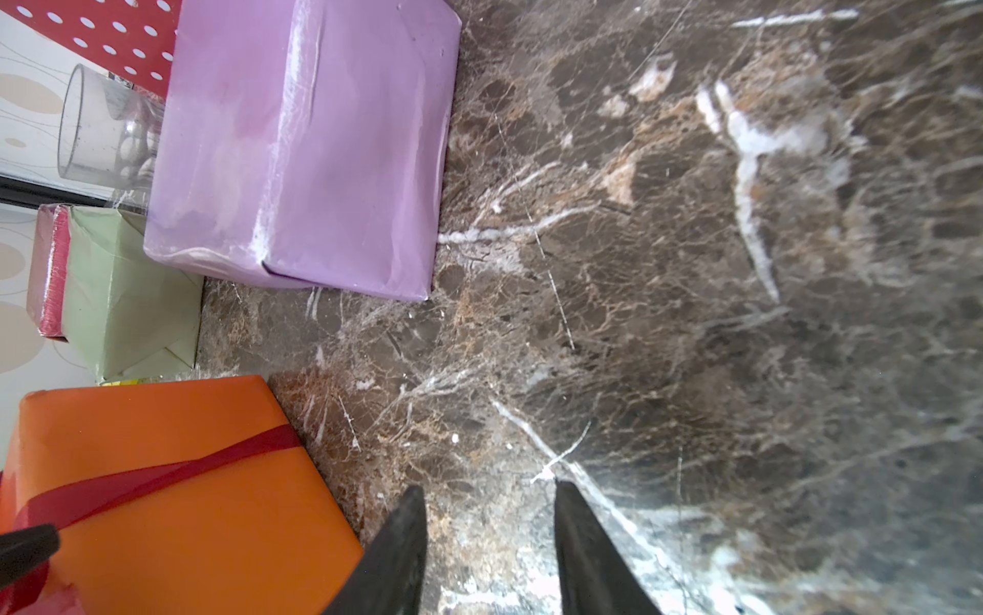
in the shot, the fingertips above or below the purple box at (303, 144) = Below.
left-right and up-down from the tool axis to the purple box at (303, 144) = Left: 6.4 cm, then up: 8.1 cm.
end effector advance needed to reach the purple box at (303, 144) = 6.4 cm.
